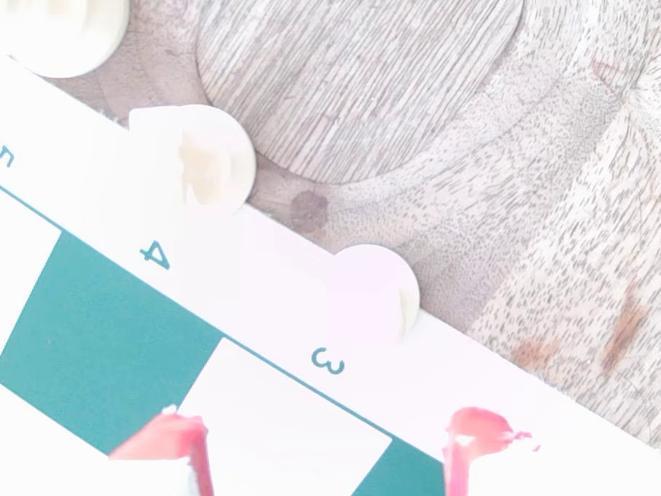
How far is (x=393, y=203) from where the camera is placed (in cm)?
16.2

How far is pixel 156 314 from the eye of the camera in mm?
167

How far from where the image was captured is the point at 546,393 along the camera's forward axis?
16.6cm

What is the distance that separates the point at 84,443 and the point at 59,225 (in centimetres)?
4.5

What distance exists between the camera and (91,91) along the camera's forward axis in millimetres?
161

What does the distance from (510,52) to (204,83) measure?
55 mm

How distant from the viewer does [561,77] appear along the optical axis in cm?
15.5

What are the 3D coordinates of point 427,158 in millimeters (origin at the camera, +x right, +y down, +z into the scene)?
(17, -16, 160)

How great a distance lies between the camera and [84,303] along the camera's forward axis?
0.549ft

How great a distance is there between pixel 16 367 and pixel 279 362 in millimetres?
54

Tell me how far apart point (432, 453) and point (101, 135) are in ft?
0.285

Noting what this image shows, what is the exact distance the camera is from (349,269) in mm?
164

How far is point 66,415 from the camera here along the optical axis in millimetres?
172

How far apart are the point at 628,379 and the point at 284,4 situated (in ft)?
0.314

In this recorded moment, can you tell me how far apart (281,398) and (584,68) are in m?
0.083

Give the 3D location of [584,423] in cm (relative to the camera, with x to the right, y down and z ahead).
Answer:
(4.9, 3.4, 16.7)

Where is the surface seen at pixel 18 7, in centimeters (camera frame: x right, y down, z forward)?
(-4.5, -3.4, 11.8)

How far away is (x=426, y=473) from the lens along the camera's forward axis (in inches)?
6.73
